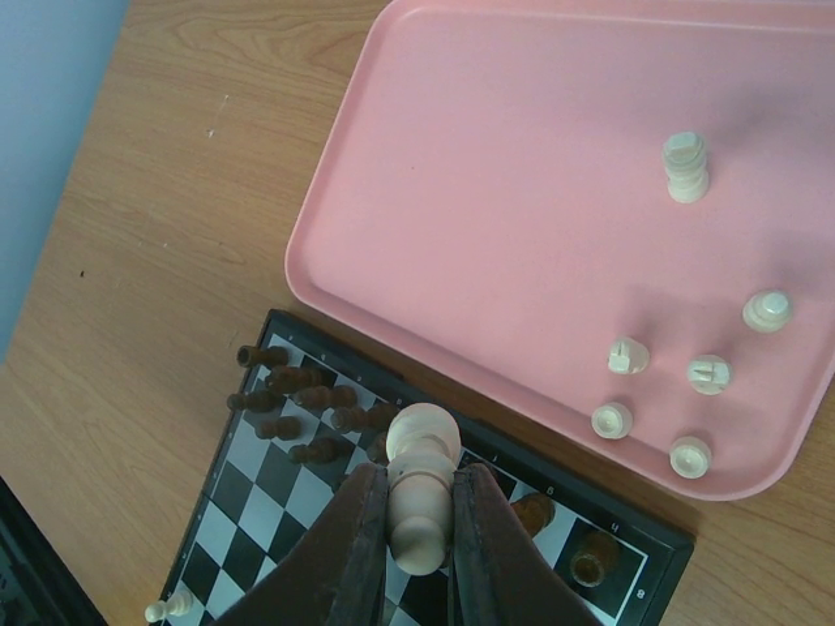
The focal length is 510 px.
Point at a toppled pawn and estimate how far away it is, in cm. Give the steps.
Pixel: (285, 427)
Endpoints: (256, 428), (300, 428)
Apparent span = 300 − 256 = 44 px
Physical span ≈ 2.8 cm
Depth = focal length × physical span / apparent span = 510 × 2.8 / 44 = 32.5 cm
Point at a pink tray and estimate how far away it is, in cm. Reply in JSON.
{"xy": [491, 224], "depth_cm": 29.4}
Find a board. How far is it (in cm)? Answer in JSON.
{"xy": [258, 502], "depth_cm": 33.8}
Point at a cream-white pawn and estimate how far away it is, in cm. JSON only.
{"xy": [424, 437], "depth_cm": 10.7}
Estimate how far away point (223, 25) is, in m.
0.454
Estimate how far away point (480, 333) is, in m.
0.289
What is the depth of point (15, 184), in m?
0.578
